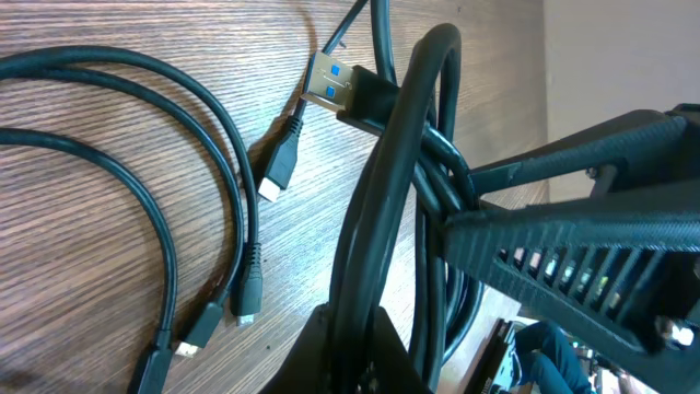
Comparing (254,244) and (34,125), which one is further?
(254,244)

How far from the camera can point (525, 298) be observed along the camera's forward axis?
0.365ft

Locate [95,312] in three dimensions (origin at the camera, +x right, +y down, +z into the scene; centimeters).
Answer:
(-10.3, 4.6, 14.2)

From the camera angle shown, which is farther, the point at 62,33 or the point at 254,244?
the point at 254,244

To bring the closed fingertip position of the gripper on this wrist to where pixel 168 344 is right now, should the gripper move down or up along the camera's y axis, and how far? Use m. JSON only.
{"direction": "down", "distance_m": 0.032}

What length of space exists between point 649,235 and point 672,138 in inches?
2.09

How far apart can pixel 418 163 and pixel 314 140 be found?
12.5 centimetres

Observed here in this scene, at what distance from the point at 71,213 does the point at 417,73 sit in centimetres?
13.7

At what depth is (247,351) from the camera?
199mm

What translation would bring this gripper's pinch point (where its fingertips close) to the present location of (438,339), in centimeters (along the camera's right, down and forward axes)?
(3.0, 1.3, 2.2)

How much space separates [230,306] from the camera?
0.621 feet

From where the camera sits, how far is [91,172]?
139 mm

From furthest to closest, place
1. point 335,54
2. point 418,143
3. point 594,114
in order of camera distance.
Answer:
point 594,114, point 335,54, point 418,143

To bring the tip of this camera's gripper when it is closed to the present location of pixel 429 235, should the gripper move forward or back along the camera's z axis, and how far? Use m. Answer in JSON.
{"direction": "forward", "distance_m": 0.029}

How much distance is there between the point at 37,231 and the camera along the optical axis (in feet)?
0.417

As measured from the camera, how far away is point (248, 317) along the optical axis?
0.641ft

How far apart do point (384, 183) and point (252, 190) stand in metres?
0.127

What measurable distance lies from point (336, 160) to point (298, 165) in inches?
1.41

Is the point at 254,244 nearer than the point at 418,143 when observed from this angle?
No

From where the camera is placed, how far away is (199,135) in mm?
169

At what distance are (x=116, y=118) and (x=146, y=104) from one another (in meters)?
0.014

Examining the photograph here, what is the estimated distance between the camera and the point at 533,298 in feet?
0.362

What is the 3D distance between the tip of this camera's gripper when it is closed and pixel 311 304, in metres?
0.147

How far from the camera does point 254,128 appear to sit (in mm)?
196

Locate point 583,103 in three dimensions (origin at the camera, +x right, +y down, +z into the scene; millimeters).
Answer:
(483, -196, 729)

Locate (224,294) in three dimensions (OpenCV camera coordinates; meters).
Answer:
(-0.064, 0.050, 0.181)

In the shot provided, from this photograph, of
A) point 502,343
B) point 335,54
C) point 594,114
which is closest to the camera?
point 335,54
